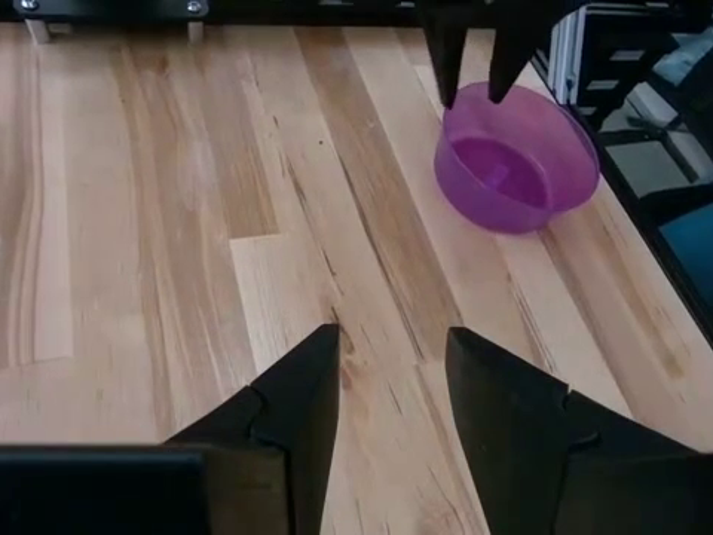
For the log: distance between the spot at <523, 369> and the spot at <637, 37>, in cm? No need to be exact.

Approximately 62 centimetres.

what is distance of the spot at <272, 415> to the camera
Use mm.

66 millimetres from the camera.

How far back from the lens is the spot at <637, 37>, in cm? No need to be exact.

It's about 55 centimetres away.

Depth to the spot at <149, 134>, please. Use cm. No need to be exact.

The spot at <149, 134> sits about 33 centimetres away.

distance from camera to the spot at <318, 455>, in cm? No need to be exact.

Depth: 7 centimetres.

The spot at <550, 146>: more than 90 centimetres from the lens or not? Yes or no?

no

